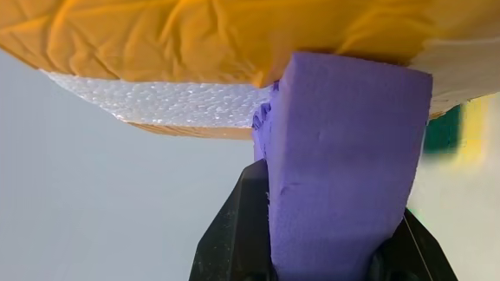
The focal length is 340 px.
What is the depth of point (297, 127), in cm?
5.5
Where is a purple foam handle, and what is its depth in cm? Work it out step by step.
Pixel: (342, 192)
Opposite edges: (268, 176), (405, 204)
Size in pixels = sqrt((405 - 268)^2 + (204 - 176)^2) = 140 px
Physical size ≈ 2.6 cm
Depth = focal length * physical size / size in pixels = 340 * 2.6 / 140 = 6.3 cm
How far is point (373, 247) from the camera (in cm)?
6.4
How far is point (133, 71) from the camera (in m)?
0.068
